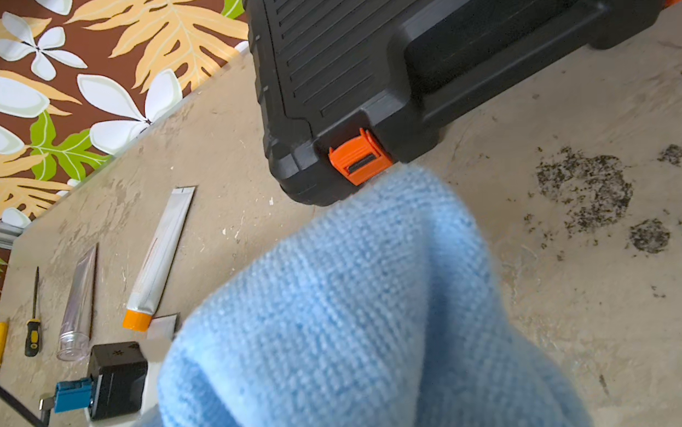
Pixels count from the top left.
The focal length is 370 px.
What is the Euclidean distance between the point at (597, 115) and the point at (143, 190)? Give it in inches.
21.8
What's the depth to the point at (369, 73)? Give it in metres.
0.266
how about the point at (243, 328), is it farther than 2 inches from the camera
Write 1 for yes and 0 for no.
1
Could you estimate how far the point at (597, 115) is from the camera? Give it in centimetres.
25.5
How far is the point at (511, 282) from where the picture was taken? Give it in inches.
9.9
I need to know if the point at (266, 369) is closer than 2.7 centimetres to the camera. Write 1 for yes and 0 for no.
0
